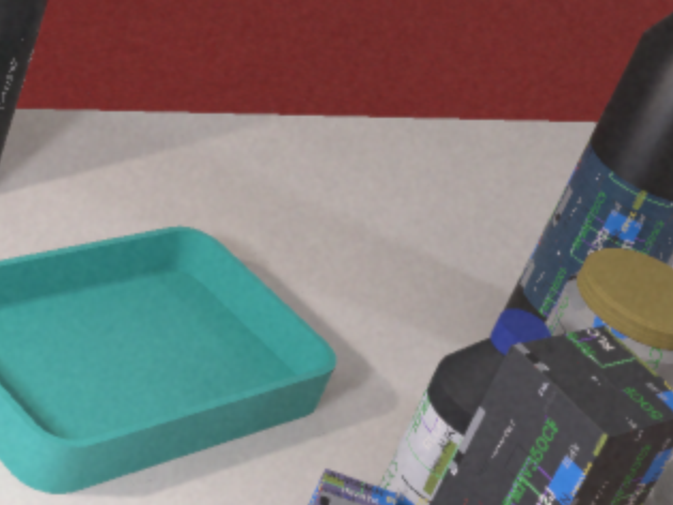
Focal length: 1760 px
camera depth of the surface at (56,90) (inches): 115.0
point-to-point distance the surface at (56,90)–the tray @ (114,354) (inches): 76.6
distance camera to the bottle @ (663,133) (inches): 43.0
nearer to lens (the surface at (165,116) / the surface at (656,33)): surface at (656,33)
Euclidean distance the surface at (656,33) to the bottle @ (663,133) (inches): 2.5
depth at the surface at (340,409) (inches): 42.3
